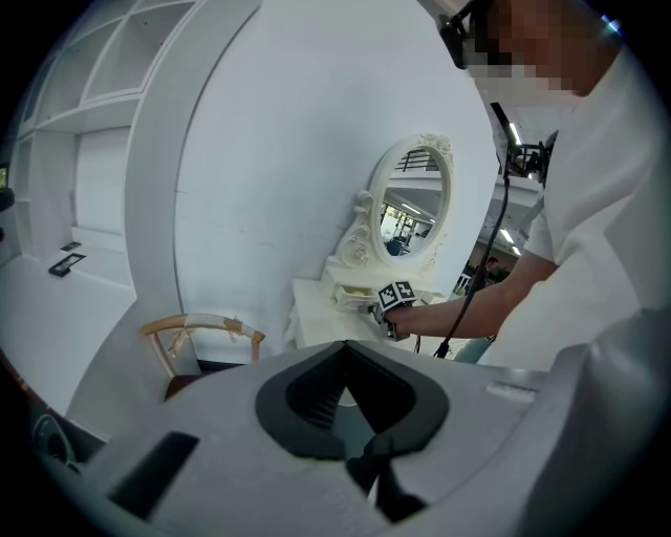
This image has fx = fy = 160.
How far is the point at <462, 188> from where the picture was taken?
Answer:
85.6 cm
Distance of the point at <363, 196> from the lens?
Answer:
61.5 cm
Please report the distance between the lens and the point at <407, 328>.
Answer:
37.5 cm
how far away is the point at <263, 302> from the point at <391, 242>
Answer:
73.5 cm
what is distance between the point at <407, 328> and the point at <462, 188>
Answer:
108.9 cm
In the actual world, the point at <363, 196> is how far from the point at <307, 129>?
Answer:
34.3 cm
